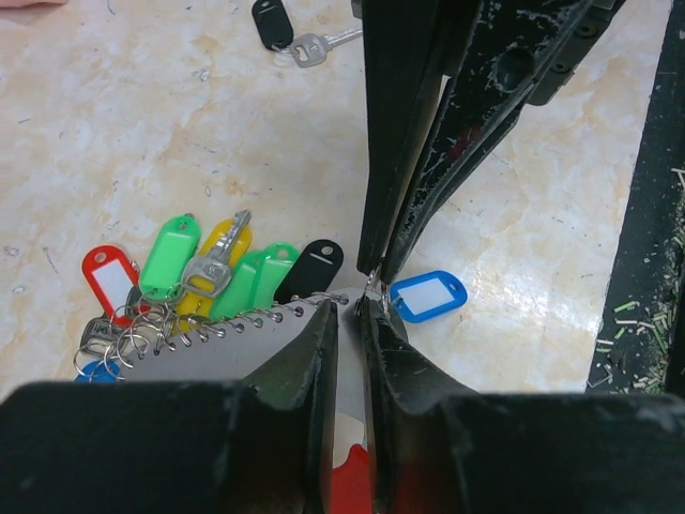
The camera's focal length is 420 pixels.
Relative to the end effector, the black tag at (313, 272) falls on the left.
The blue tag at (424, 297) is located 6.7 cm from the end effector's fingertips.
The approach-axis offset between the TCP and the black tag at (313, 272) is 5.0 cm.
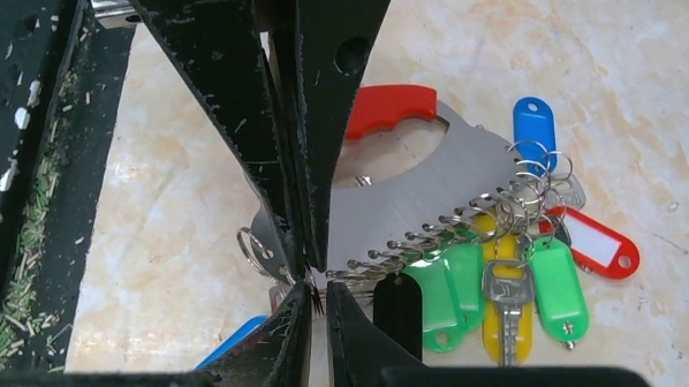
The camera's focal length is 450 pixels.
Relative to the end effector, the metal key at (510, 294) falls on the right.
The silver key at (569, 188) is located 15.8 cm from the end effector's fingertips.
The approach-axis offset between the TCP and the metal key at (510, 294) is 2.9 cm.
